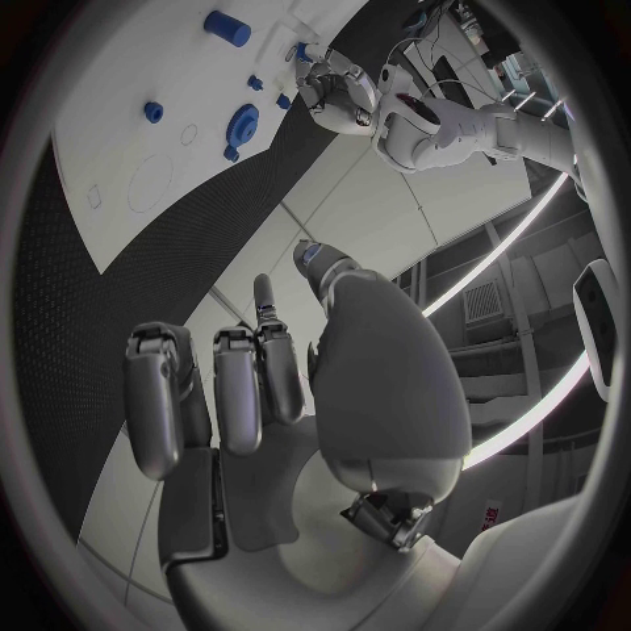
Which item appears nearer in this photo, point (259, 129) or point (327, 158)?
point (259, 129)

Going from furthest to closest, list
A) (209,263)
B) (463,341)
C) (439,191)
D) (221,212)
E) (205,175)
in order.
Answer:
1. (463,341)
2. (439,191)
3. (209,263)
4. (221,212)
5. (205,175)

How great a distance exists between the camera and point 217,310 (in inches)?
51.05

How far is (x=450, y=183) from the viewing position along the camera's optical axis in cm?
101.1

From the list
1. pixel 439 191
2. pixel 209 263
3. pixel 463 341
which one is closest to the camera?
pixel 209 263

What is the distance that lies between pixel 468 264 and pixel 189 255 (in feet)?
11.609

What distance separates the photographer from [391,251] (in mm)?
1353

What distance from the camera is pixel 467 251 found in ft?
7.506

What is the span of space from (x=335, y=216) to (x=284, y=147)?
0.923 metres

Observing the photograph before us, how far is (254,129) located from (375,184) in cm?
128.1

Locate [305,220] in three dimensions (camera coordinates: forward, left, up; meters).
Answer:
(1.303, 0.038, 0.589)

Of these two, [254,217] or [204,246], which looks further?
[254,217]

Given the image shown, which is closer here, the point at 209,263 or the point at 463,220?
the point at 209,263

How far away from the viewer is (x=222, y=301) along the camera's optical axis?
1325 mm

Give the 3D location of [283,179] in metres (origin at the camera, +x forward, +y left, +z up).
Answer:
(0.703, 0.122, 0.486)

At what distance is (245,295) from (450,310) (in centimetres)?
281.1

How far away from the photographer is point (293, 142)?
472 mm

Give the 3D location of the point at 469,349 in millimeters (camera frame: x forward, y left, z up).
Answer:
(1749, -2058, -345)

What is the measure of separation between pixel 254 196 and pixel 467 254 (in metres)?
3.389

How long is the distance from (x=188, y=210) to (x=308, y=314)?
1205 mm

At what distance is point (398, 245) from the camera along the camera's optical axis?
4.352 ft

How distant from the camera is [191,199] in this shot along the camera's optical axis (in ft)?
0.771

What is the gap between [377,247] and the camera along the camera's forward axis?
1.354 meters
